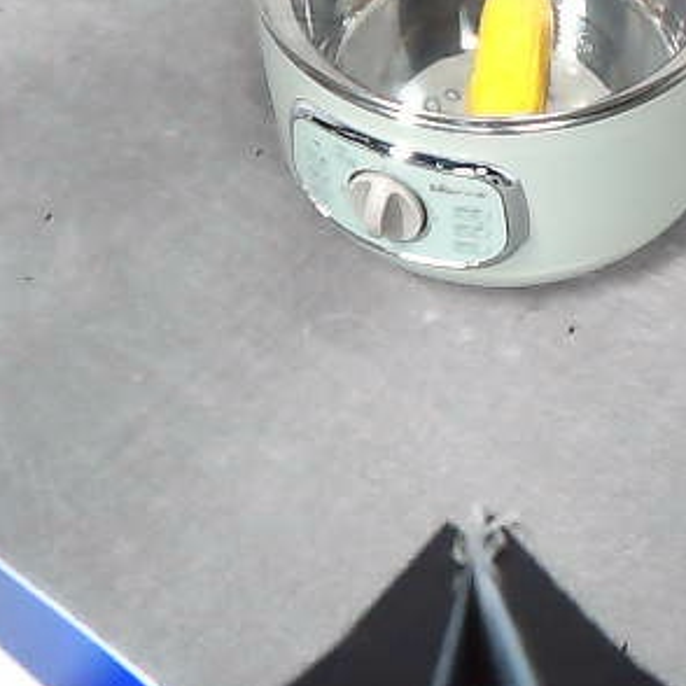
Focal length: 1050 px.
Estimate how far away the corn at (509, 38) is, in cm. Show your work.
Actual size ≈ 4.0 cm
Endpoints: (476, 36), (550, 41)
Apparent size = √((550 - 476)² + (41 - 36)²) = 74 px
Depth = focal length · actual size / apparent size = 1050 · 4.0 / 74 = 56.8 cm
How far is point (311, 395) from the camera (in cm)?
52.8
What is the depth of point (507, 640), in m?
0.10
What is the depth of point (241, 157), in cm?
60.6
